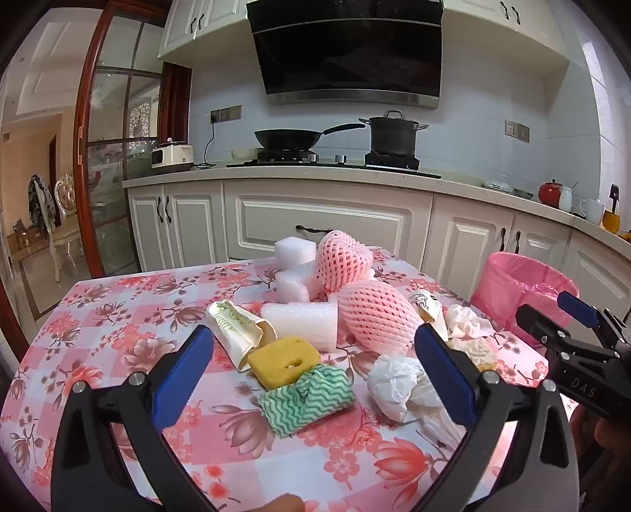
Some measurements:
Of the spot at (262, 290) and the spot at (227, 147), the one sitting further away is the spot at (227, 147).
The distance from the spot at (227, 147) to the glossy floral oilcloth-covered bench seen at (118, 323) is 1403mm.
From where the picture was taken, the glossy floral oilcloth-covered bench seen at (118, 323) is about 285mm away.
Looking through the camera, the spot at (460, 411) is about 61mm away.
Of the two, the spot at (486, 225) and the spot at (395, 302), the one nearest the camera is the spot at (395, 302).
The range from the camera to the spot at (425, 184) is 622mm.
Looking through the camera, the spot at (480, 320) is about 284mm away.
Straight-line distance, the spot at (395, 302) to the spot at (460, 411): 210mm.
